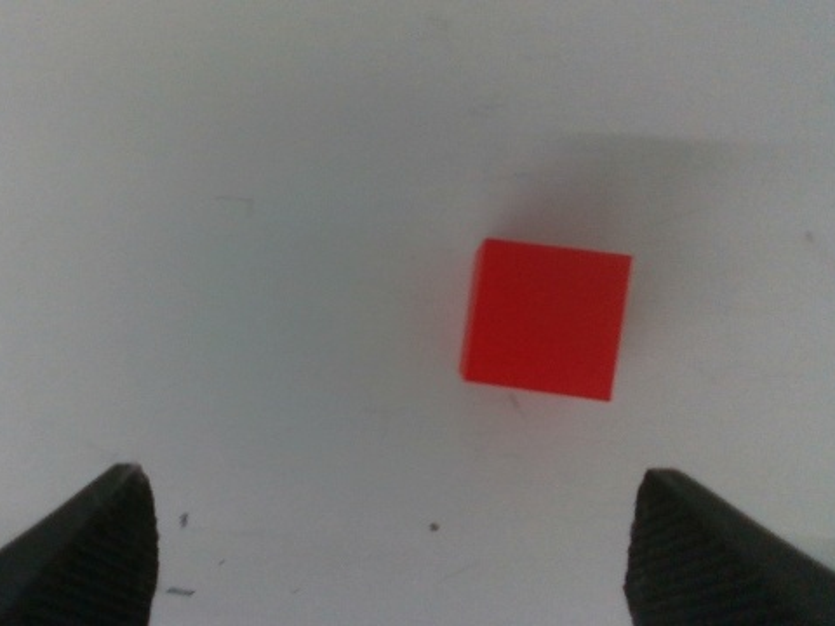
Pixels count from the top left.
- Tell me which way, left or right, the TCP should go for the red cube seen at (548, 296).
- right
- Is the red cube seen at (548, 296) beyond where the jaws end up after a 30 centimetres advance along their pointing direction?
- no
